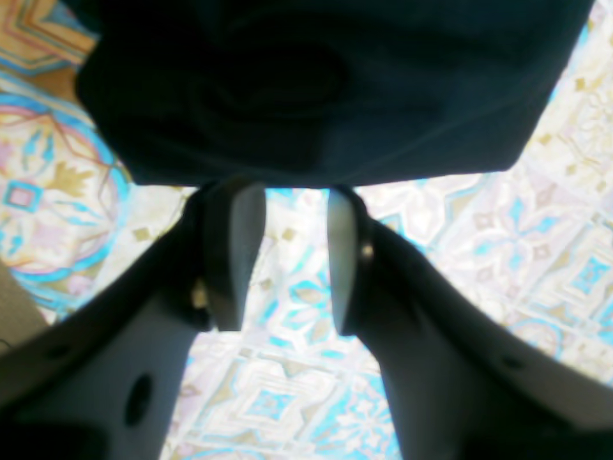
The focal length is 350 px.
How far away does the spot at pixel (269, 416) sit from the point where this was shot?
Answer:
0.248 metres
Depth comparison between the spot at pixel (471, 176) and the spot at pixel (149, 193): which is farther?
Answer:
the spot at pixel (471, 176)
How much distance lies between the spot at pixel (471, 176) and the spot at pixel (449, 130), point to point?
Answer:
0.049 metres
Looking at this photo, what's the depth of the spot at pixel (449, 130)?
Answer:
0.180 metres
